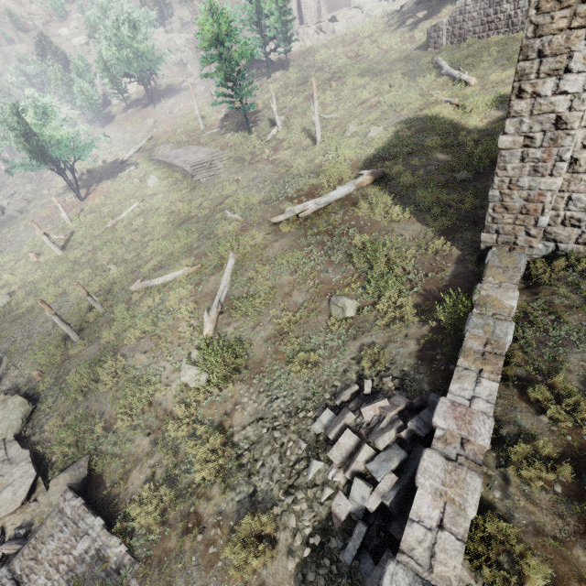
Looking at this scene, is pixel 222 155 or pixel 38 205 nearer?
pixel 222 155

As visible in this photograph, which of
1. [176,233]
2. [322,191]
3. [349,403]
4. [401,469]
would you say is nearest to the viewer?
[401,469]

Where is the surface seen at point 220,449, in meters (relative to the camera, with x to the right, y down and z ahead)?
(-1.91, 4.10, 7.70)

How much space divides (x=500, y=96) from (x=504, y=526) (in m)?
18.9

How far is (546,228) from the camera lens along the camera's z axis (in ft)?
25.4

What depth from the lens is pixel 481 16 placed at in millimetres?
20234

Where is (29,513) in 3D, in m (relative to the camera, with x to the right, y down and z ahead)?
(-7.40, 6.19, 8.23)

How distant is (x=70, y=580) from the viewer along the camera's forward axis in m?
6.39

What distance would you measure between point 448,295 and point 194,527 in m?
8.12

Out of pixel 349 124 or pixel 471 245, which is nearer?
pixel 471 245

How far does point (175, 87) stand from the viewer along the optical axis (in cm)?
6169

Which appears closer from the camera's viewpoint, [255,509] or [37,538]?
[255,509]

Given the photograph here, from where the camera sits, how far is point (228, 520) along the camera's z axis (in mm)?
6215

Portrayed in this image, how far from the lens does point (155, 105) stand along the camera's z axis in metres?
51.8

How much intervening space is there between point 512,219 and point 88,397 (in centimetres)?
1473

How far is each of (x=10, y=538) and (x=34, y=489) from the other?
48.6 inches

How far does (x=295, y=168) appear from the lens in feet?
60.9

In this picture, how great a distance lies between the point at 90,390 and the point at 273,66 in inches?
1858

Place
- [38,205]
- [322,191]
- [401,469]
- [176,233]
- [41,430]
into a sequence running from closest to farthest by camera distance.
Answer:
[401,469] < [41,430] < [322,191] < [176,233] < [38,205]

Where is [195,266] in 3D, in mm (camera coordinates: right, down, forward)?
(-4425, -1184, 13297)

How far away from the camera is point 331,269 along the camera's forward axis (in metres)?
10.9

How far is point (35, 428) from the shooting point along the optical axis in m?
10.5

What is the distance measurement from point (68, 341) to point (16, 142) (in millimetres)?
22595
